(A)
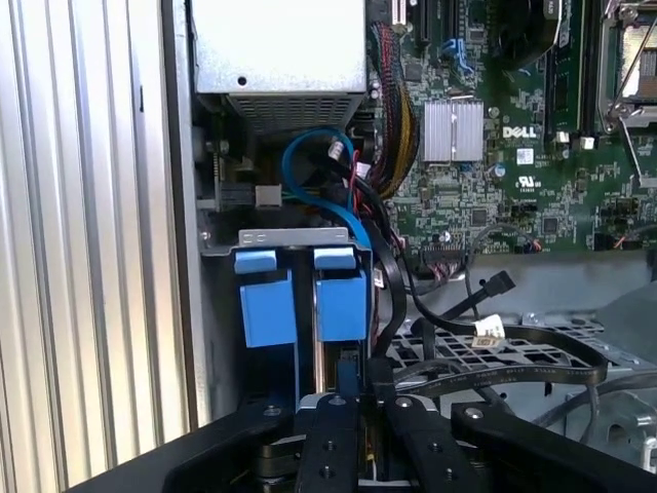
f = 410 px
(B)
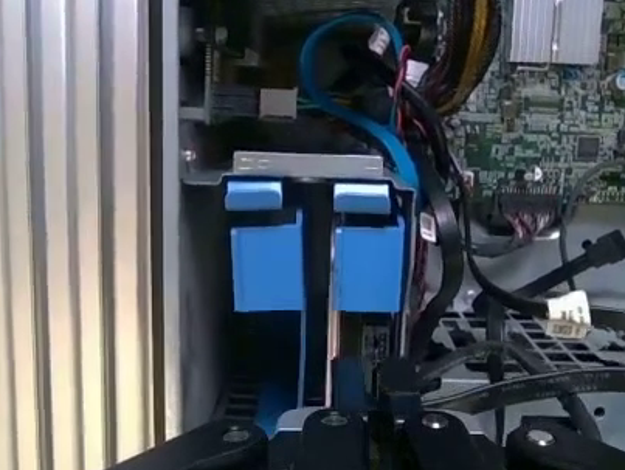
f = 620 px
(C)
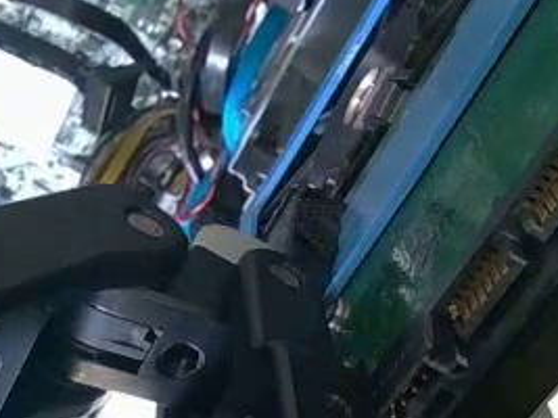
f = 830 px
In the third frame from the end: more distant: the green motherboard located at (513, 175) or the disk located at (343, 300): The green motherboard.
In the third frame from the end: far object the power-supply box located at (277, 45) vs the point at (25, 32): The point at (25, 32).
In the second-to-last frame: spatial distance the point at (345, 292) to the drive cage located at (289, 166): 41 millimetres.
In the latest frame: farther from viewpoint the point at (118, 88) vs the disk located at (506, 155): The point at (118, 88).
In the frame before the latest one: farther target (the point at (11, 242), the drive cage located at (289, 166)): The point at (11, 242).
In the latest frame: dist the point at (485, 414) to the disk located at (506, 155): 33 millimetres.
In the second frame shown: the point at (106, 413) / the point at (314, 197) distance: 240 millimetres.
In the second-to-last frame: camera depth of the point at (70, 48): 323 millimetres.
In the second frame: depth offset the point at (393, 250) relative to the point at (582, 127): -123 millimetres.
